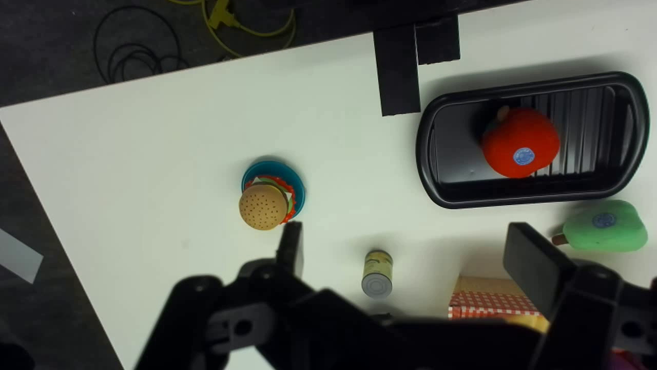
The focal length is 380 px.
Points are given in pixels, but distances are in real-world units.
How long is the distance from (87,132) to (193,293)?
60.6cm

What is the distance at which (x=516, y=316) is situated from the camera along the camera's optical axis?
1.588 ft

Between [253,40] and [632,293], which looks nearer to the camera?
[632,293]

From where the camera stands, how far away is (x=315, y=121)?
0.520 metres

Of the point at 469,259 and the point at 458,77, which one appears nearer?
the point at 458,77

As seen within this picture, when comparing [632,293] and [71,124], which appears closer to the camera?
[632,293]

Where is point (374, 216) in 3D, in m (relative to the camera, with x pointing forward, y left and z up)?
(0.560, -0.066, -0.045)

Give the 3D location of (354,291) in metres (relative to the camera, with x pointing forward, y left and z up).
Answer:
(0.617, -0.040, -0.173)

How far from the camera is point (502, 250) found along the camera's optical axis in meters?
0.546

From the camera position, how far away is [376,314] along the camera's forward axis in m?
0.627

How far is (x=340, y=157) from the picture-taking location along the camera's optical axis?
1.751 ft

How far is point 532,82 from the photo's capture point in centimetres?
43.6

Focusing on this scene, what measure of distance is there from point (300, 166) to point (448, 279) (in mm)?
285

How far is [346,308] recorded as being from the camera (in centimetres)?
9.3

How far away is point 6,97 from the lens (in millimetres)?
1560

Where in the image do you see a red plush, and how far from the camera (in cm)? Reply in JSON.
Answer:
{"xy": [518, 131], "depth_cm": 41.6}

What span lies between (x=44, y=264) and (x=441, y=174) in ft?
6.862

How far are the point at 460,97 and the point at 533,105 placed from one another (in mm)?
89

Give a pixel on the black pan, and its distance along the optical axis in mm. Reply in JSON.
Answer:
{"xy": [457, 154], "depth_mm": 499}
